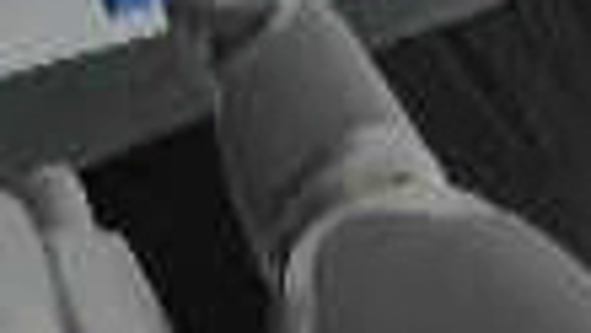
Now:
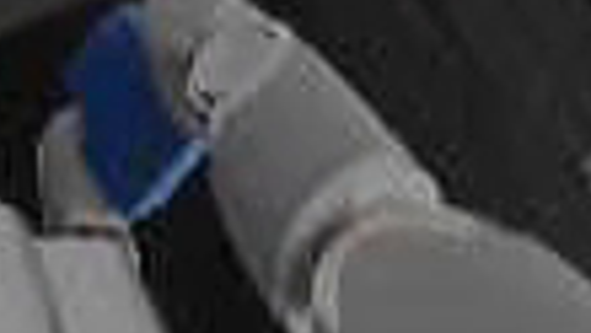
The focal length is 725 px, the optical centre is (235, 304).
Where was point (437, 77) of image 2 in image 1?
[508, 170]
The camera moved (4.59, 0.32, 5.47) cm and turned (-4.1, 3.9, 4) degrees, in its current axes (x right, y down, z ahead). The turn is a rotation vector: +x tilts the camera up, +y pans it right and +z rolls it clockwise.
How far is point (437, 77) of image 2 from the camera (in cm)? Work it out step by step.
Match in image 1: (508, 170)
Lens distortion: too large to triangulate
Depth ≈ 153.2 cm
